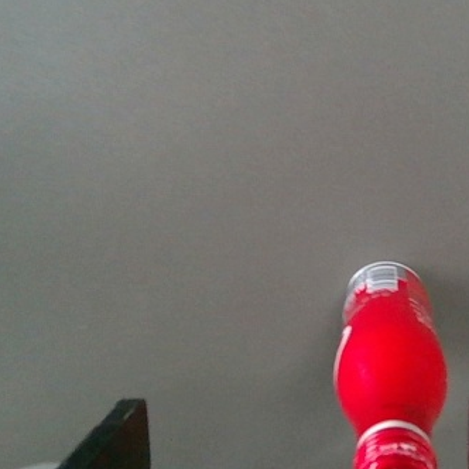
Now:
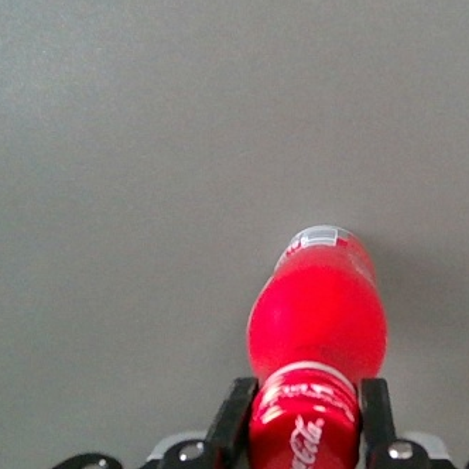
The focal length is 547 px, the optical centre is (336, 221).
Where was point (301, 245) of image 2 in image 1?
[367, 288]
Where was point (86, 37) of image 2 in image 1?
[173, 108]
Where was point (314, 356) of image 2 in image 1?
[397, 415]
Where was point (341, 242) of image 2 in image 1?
[401, 283]
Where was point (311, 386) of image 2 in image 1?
[400, 444]
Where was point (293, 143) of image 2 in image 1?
[353, 191]
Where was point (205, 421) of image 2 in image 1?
[286, 427]
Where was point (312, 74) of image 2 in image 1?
[369, 130]
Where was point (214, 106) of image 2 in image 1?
[284, 162]
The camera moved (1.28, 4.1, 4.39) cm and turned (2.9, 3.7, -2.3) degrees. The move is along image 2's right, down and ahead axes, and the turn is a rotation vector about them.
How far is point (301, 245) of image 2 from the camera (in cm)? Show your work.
Same point in image 1: (367, 288)
Lens distortion: small
With the camera's turn undone = (367, 288) rotated by (-2.9, -3.7, 2.3) degrees = (328, 317)
Disparity in y = 317 − 245 = 72 px
Pixels from centre = 317 − 221 = 96 px
Depth = (focal length × move down − pixels from centre × move ahead) / disparity = (547 × 4.1 − 96 × 4.39) / 72 = (2242.7 − 421.44) / 72 = 1821.26 / 72 = 25.3 cm
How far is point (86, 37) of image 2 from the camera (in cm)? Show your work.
Same point in image 1: (173, 108)
Lens distortion: small
With the camera's turn undone = (173, 108) rotated by (-2.9, -3.7, 2.3) degrees = (140, 127)
Disparity in y = 127 − 37 = 90 px
Pixels from centre = 127 − 221 = -94 px
Depth = (focal length × move down − pixels from centre × move ahead) / disparity = (547 × 4.1 − (-94) × 4.39) / 90 = (2242.7 − (-412.66)) / 90 = 2655.36 / 90 = 29.5 cm
